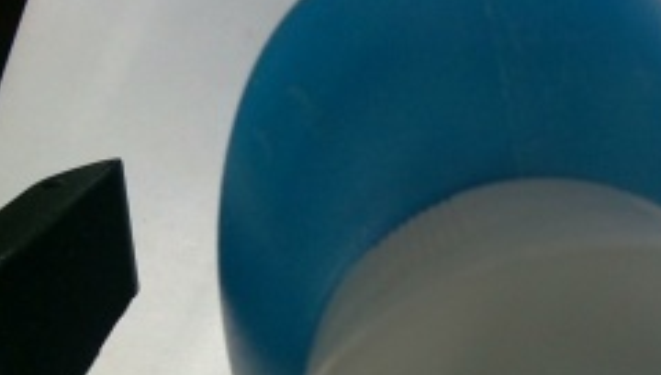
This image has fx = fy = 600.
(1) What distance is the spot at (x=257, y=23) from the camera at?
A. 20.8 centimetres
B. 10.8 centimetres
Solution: A
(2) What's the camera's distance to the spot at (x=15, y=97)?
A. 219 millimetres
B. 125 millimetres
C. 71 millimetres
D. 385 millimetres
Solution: A
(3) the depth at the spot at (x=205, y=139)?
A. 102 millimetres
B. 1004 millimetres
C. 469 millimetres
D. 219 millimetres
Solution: D
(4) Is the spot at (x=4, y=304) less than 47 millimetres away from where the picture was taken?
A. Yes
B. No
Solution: B
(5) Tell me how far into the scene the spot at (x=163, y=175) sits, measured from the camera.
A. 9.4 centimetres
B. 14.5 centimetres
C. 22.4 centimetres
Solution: C
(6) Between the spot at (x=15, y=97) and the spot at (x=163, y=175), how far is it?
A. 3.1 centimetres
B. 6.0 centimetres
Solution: B
